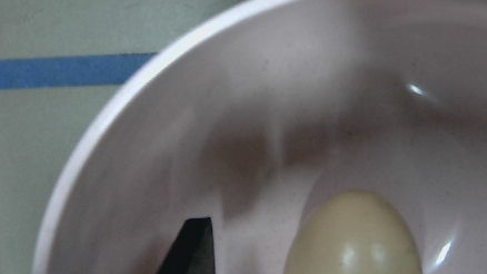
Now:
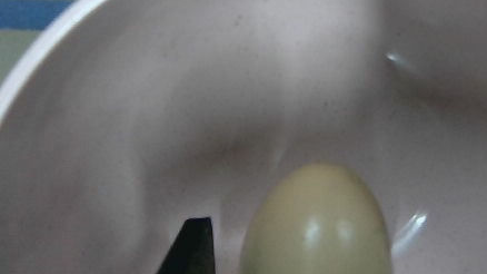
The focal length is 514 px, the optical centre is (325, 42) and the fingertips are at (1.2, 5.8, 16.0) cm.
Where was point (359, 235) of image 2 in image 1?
[391, 257]
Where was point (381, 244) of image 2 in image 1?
[413, 263]
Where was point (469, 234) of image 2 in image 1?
out of view
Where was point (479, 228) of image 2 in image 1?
out of view
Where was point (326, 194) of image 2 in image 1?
[359, 221]
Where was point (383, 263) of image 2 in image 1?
out of view
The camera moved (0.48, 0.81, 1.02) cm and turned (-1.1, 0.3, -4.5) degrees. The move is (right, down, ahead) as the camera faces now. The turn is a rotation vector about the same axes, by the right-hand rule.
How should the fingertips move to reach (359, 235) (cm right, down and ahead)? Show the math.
In image 1: (391, 257)
Lens distortion: small
Corrected for the turn = (391, 257) rotated by (1.1, -0.3, 4.5) degrees = (371, 250)
Disparity in y = 250 - 235 = 15 px
Pixels from centre = 250 - 42 = 208 px
Depth = (focal length · move down - pixels from centre · move ahead) / disparity = (514 · 0.81 - 208 · 1.02) / 15 = (416.34 - 212.16) / 15 = 204.18 / 15 = 13.6 cm
Right of the camera = (x - centre x) · depth / focal length = (359 - 325) · 13.6 / 514 = 0.9 cm
Down from the camera = (y - centre y) · depth / focal length = (235 - 42) · 13.6 / 514 = 5.1 cm
From the fingertips = (right, down, depth) - fingertips = (0.9, 5.1, 13.6) - (1.2, 5.8, 16.0) = (-0.3, -0.7, -2.4) cm
Between the fingers? yes
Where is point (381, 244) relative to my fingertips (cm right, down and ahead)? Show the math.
In image 1: (413, 263)
Lens distortion: small
Corrected for the turn = (413, 263) rotated by (1.1, -0.3, 4.5) degrees = (392, 257)
Disparity in y = 257 - 244 = 13 px
Pixels from centre = 257 - 42 = 215 px
Depth = (focal length · move down - pixels from centre · move ahead) / disparity = (514 · 0.81 - 215 · 1.02) / 13 = (416.34 - 219.3) / 13 = 197.04 / 13 = 15.2 cm
Right of the camera = (x - centre x) · depth / focal length = (381 - 325) · 15.2 / 514 = 1.7 cm
Down from the camera = (y - centre y) · depth / focal length = (244 - 42) · 15.2 / 514 = 6.0 cm
From the fingertips = (right, down, depth) - fingertips = (1.7, 6.0, 15.2) - (1.2, 5.8, 16.0) = (0.5, 0.2, -0.8) cm
Between the fingers? yes
